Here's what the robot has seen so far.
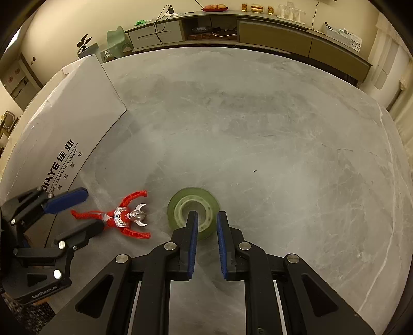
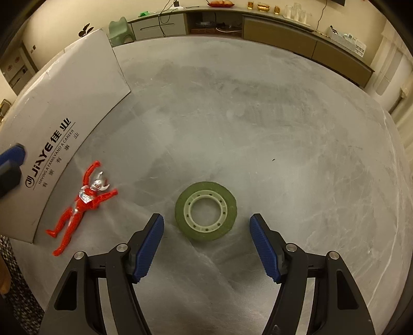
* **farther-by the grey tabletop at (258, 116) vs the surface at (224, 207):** 4.5 cm
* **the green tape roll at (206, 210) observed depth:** 12.7 cm
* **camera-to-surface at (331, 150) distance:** 14.3 cm
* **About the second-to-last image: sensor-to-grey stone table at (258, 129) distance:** 18.0 cm
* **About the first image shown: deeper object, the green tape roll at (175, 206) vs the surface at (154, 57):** the surface at (154, 57)
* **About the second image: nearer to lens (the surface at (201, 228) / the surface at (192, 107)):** the surface at (201, 228)
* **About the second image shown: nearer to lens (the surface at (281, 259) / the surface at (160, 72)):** the surface at (281, 259)
